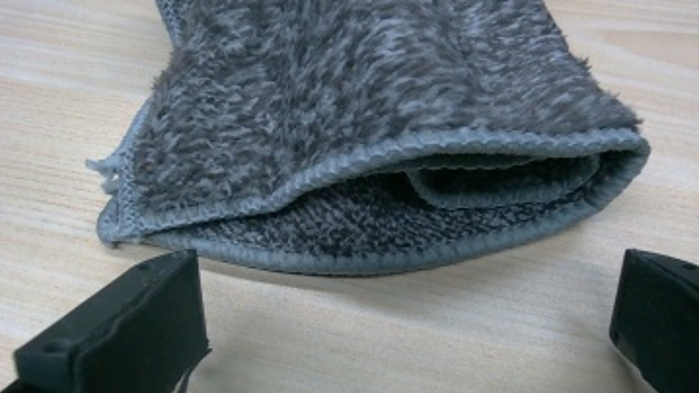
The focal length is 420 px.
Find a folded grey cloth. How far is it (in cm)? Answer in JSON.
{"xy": [376, 127], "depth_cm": 7.8}
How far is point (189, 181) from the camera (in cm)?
10.2
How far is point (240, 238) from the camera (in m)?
0.104
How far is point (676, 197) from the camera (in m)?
0.116
